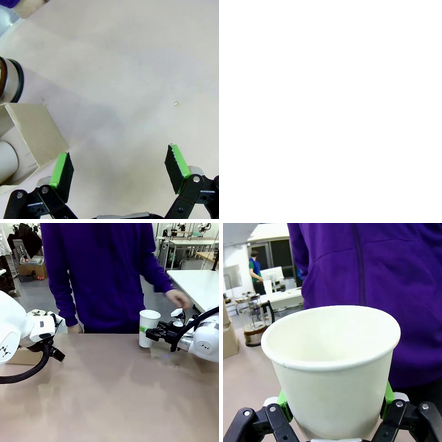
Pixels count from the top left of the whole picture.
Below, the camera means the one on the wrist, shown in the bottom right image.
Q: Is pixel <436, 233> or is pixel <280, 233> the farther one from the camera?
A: Pixel <280, 233>.
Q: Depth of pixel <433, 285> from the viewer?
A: 218 mm.
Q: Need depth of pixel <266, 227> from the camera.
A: 5158 mm.
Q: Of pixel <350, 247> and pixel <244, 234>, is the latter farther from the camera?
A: Yes.
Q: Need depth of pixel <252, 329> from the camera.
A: 540 mm.
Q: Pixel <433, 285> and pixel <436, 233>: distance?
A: 84 mm.
